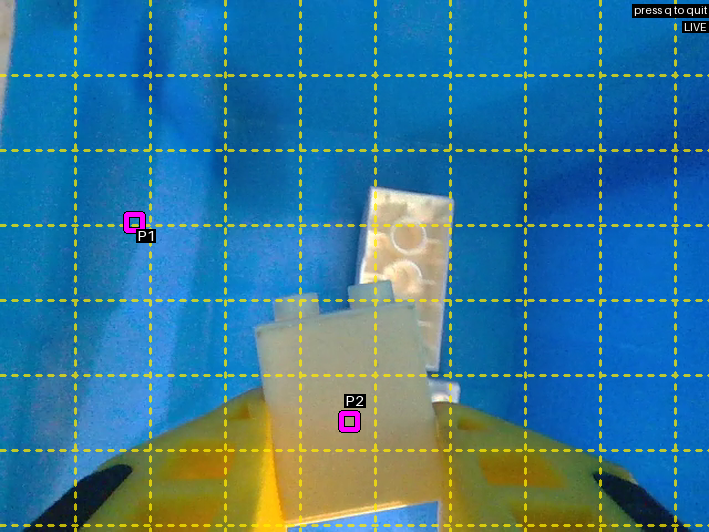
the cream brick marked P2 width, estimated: 30 mm
